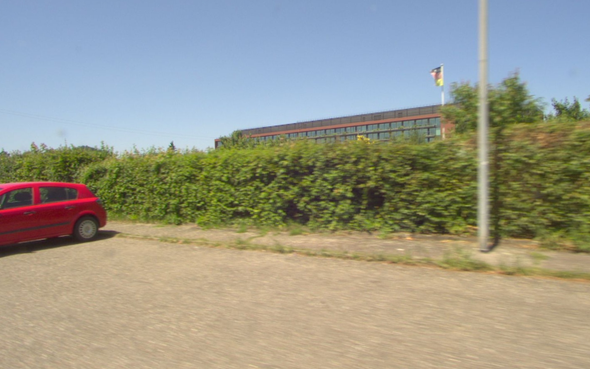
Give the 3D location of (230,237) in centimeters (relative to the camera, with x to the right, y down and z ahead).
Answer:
(-139, 111, 896)

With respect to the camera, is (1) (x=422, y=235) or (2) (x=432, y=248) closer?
(2) (x=432, y=248)

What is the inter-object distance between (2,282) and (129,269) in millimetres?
1765

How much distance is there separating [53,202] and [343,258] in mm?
6893

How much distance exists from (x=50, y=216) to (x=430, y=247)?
825 cm

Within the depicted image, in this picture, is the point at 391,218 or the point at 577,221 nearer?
the point at 577,221

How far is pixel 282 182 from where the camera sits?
31.6 feet

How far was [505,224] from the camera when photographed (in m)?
7.04

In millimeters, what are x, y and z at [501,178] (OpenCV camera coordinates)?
(3655, -96, 7030)

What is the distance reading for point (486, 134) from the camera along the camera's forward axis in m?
6.39

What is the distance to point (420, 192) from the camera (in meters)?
8.20

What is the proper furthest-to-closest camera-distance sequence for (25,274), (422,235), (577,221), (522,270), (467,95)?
1. (467,95)
2. (422,235)
3. (25,274)
4. (577,221)
5. (522,270)

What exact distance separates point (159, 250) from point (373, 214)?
14.9ft

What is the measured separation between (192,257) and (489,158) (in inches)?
222

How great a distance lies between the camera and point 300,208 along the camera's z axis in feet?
30.8

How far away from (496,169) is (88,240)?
30.7 feet

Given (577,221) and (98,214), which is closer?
(577,221)

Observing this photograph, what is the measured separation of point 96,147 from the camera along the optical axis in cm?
1542

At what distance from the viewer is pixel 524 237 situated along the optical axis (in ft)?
23.2

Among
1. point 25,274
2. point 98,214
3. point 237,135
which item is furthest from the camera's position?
point 237,135

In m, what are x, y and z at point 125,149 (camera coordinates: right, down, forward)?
(-7.13, -1.43, 17.54)

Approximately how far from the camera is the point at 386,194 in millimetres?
8822

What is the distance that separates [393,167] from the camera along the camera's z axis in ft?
26.9
